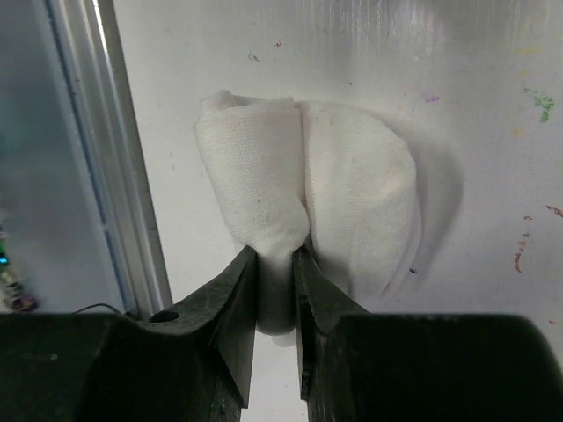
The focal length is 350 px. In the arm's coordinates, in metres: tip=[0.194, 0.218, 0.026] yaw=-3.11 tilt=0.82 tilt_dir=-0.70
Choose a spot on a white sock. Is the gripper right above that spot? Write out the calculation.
White sock: at (352, 193)
Going straight down, the gripper lands at: (301, 238)
Error right in the image ≈ 0.035 m
Error up in the image ≈ 0.034 m
Image right, in the arm's axes = (cos(yaw), sin(yaw)) = (cos(-3.11), sin(-3.11)) = (-1.000, -0.032)
Image up, in the arm's axes = (-sin(yaw), cos(yaw)) = (0.032, -1.000)
Move = error right × image right + error up × image up = 0.035 × (-1.000, -0.032) + 0.034 × (0.032, -1.000) = (-0.034, -0.035) m
Goal = tip + move = (0.194, 0.218) + (-0.034, -0.035) = (0.160, 0.183) m
Distance to move = √((-0.034)² + (-0.035)²) = 0.049 m
Lined up (within 0.02 m)? 0.049 ≥ 0.02, so no
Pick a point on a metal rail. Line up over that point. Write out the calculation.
Metal rail: at (97, 132)
Going straight down, the gripper lands at: (301, 238)
Error right in the image ≈ -0.186 m
Error up in the image ≈ 0.033 m
Image right, in the arm's axes = (cos(yaw), sin(yaw)) = (cos(-3.11), sin(-3.11)) = (-1.000, -0.032)
Image up, in the arm's axes = (-sin(yaw), cos(yaw)) = (0.032, -1.000)
Move = error right × image right + error up × image up = -0.186 × (-1.000, -0.032) + 0.033 × (0.032, -1.000) = (0.187, -0.027) m
Goal = tip + move = (0.194, 0.218) + (0.187, -0.027) = (0.381, 0.191) m
Distance to move = √(0.187² + (-0.027)²) = 0.189 m
Lined up before the move (within 0.02 m)? 0.189 ≥ 0.02, so no
